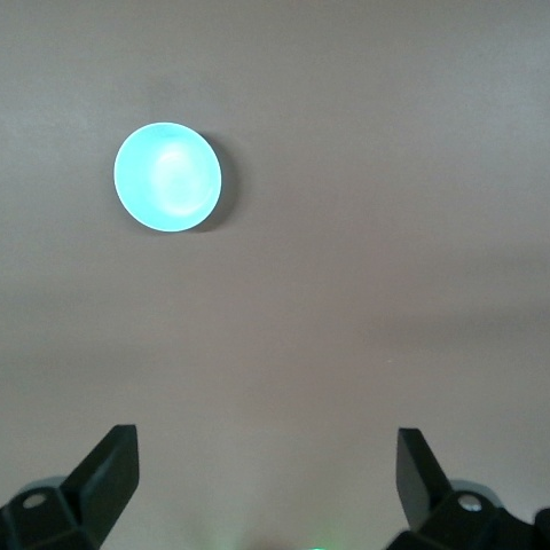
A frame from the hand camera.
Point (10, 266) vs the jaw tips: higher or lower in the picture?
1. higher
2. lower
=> 1
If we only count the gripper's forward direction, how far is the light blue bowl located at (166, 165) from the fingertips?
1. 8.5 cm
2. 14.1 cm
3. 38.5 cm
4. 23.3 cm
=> 3
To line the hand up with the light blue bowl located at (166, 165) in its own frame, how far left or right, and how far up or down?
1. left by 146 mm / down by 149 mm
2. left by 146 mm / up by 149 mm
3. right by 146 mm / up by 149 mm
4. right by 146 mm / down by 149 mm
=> 2
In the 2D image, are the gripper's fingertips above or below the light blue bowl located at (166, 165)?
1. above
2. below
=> 2
